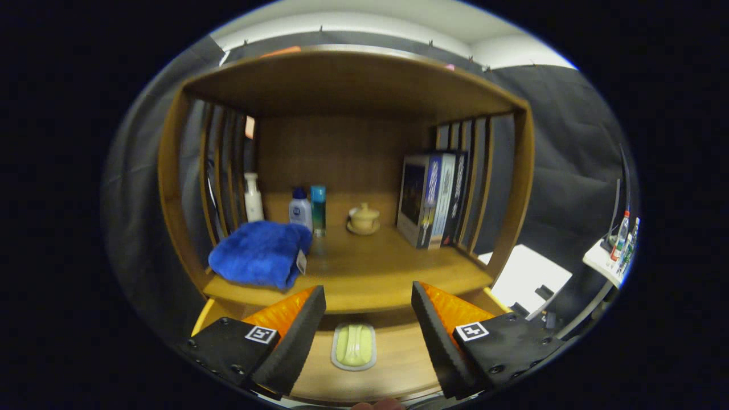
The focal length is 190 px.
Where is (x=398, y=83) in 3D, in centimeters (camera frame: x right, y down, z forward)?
(4.9, -24.7, 23.8)

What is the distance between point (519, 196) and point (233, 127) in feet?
1.935

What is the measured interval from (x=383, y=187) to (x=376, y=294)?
0.370m

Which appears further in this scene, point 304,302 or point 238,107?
point 238,107

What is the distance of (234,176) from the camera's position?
33.9 centimetres

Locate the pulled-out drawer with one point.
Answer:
(404, 364)

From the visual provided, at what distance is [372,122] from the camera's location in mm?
484

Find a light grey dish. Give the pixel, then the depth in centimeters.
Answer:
(354, 345), 23.1 centimeters

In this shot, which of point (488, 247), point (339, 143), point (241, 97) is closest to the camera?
point (241, 97)

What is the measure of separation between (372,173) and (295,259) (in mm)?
357

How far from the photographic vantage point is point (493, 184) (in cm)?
105.5

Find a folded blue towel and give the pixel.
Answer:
(260, 253)

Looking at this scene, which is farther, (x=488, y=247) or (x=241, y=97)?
(x=488, y=247)

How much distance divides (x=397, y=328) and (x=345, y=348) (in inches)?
4.42

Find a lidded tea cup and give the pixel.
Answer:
(364,218)

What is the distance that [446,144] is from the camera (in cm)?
49.3

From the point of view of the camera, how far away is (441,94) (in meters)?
0.256

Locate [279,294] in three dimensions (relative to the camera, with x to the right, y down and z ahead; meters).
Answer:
(-0.141, 0.148, 0.245)

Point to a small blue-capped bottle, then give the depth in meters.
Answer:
[299,209], 0.447 meters

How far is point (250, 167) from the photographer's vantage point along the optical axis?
42.1 centimetres

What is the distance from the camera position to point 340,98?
0.316 metres

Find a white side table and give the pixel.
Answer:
(603, 258)

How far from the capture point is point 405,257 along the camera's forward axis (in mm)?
397
